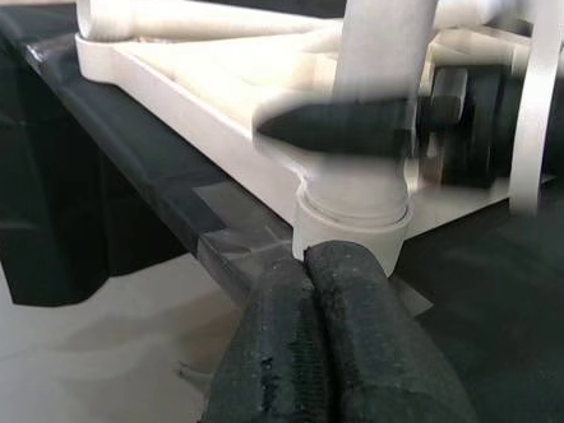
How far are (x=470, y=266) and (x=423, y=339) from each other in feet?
0.750

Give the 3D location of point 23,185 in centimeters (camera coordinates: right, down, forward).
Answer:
(-39.3, -4.0, 78.7)

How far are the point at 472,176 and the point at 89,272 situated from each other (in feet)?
2.881

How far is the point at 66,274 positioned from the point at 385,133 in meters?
0.828

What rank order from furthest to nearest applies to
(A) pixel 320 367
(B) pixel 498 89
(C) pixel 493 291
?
(C) pixel 493 291
(B) pixel 498 89
(A) pixel 320 367

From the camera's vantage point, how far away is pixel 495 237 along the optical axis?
0.309 m

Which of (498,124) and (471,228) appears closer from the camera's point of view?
(498,124)

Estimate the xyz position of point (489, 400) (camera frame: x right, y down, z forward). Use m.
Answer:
(0.083, 0.076, 0.207)

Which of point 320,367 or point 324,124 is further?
point 324,124

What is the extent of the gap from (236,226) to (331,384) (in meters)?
0.225

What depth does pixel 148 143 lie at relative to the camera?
1.192 feet

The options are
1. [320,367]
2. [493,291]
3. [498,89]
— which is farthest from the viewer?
[493,291]

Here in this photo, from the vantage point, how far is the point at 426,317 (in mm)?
246

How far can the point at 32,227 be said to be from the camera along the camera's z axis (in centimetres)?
83.2

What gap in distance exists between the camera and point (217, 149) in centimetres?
32.8

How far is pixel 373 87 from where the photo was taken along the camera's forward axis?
0.658 ft

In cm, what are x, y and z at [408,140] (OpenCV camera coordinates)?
(4.7, -2.6, 19.5)

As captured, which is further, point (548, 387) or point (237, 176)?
point (237, 176)

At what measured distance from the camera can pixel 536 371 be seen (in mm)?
220

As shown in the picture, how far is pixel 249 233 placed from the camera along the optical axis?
28.0 cm

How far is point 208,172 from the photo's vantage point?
0.334 metres

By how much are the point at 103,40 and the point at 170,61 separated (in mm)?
69

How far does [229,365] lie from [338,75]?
164 mm
